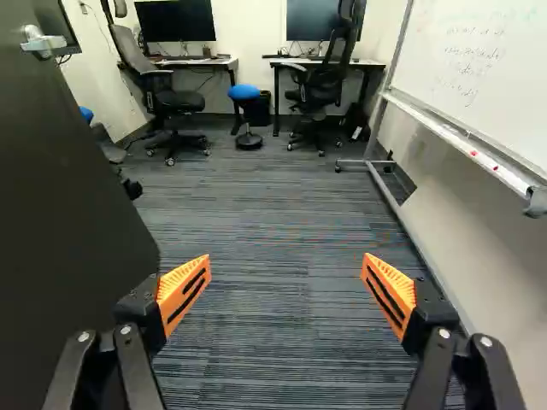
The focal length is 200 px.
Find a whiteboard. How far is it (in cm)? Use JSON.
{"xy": [472, 61], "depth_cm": 81.3}
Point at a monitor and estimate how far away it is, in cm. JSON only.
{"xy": [183, 20], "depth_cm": 216.1}
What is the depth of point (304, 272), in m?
1.144
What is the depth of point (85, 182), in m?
0.656
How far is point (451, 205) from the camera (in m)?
1.080
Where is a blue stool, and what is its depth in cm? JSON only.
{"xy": [245, 94], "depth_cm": 192.8}
